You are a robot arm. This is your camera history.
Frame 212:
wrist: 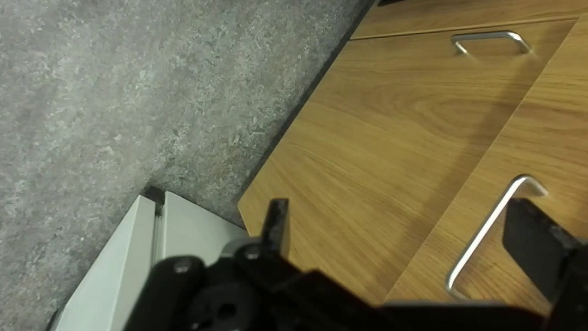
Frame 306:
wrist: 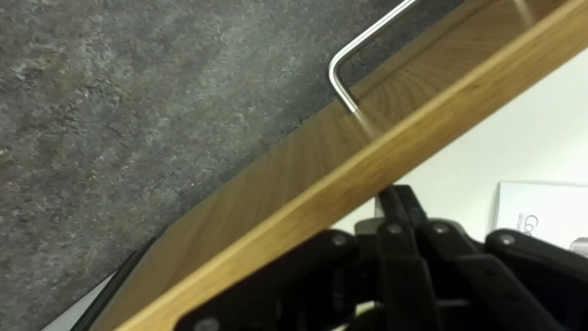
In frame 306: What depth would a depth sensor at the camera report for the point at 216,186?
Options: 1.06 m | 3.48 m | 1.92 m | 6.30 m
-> 1.06 m
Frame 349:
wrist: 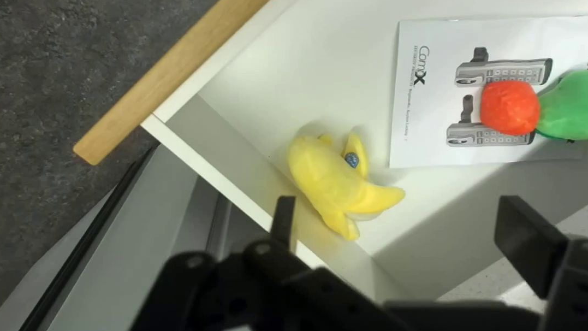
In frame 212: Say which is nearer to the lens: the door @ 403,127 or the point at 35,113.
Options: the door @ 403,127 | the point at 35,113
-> the door @ 403,127
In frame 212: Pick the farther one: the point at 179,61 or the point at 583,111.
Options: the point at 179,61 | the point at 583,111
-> the point at 179,61
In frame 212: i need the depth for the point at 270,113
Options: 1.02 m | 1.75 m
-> 1.02 m
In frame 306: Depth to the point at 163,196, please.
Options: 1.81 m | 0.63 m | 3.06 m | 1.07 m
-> 1.07 m
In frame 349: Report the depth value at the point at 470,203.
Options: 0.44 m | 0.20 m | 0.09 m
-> 0.44 m
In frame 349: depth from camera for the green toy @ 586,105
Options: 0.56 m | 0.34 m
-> 0.34 m
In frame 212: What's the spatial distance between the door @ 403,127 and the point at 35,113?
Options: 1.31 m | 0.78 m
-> 0.78 m
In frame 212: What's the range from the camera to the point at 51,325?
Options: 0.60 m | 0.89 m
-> 0.89 m
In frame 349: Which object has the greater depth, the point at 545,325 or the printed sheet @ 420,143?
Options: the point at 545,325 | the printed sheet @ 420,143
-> the printed sheet @ 420,143
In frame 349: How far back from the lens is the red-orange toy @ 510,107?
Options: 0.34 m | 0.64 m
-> 0.34 m
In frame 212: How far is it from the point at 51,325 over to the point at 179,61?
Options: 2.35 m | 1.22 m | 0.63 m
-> 0.63 m
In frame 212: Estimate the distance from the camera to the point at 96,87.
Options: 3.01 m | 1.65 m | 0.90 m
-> 0.90 m
